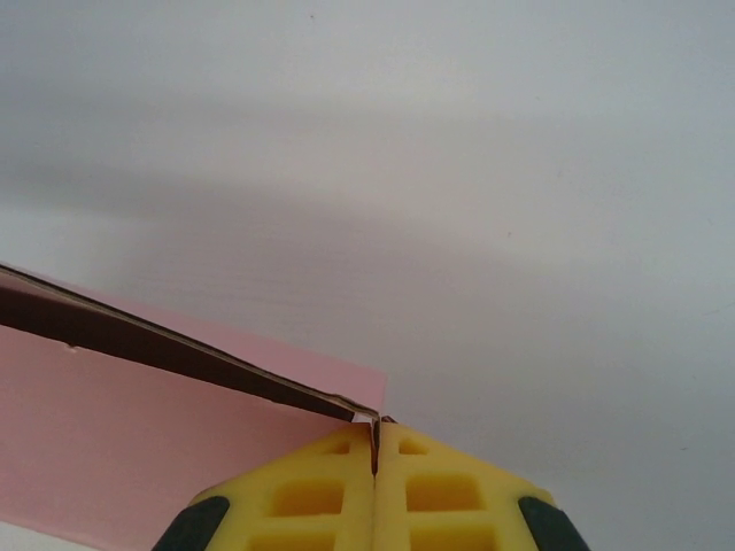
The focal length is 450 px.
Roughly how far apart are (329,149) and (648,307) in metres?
0.191

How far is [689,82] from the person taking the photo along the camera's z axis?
0.291 meters

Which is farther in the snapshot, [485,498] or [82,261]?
[82,261]

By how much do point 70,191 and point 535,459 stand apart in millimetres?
275

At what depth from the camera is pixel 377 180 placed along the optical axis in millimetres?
254

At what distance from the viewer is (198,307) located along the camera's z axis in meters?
0.220

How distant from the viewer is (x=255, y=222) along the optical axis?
0.240m

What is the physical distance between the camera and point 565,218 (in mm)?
247

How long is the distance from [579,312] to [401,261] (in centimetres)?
9.3

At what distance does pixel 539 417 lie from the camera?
203 millimetres

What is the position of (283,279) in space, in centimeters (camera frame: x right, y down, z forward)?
(-4.4, 0.2, 22.7)

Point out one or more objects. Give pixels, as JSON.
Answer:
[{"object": "box", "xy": [173, 460]}]

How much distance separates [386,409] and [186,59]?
0.829 ft

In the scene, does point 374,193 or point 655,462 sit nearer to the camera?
point 655,462

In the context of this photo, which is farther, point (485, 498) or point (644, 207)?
point (644, 207)

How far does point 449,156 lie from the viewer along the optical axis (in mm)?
262

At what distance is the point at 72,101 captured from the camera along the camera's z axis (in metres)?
0.272

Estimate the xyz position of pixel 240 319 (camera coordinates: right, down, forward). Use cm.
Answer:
(-6.3, 2.2, 21.8)
